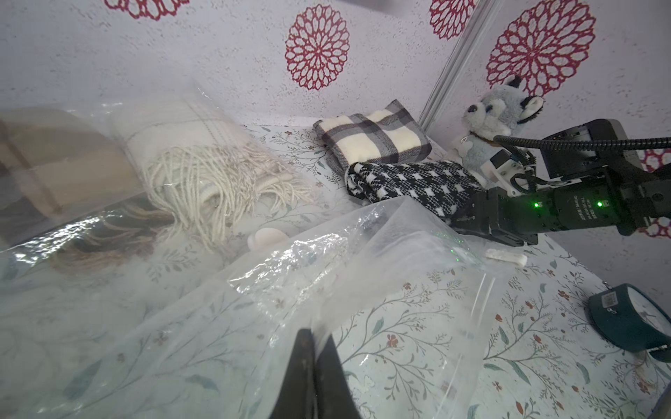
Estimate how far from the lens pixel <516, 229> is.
34.7 centimeters
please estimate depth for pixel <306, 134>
59.0 centimeters
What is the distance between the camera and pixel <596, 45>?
47.6 centimeters
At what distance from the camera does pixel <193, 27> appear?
43.8 centimeters
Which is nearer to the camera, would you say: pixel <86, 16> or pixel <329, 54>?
Pixel <86, 16>
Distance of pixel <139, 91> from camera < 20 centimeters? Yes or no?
No
